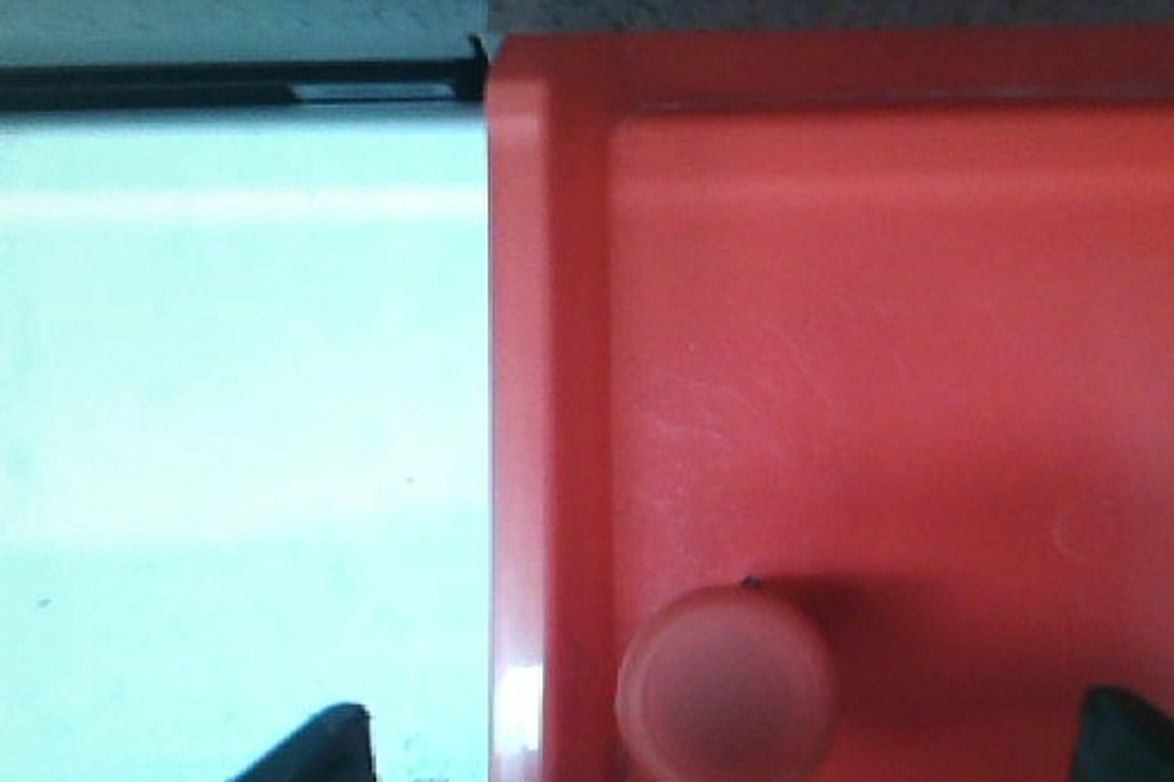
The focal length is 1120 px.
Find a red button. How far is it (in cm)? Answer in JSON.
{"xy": [726, 691], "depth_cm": 18.7}
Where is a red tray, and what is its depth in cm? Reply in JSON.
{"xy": [1026, 299], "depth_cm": 27.4}
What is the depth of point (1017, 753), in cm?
26.2
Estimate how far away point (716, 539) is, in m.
0.268
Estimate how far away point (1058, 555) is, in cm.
26.8
